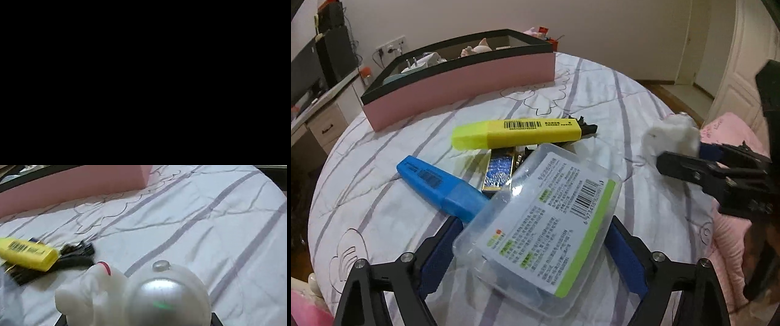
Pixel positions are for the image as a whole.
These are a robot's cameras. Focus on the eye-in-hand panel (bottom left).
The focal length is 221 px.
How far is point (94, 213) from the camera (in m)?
0.24
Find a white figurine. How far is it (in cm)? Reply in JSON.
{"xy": [95, 323], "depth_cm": 9.3}
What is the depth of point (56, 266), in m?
0.18
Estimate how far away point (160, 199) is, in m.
0.22
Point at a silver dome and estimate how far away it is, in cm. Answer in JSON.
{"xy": [167, 316], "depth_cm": 9.0}
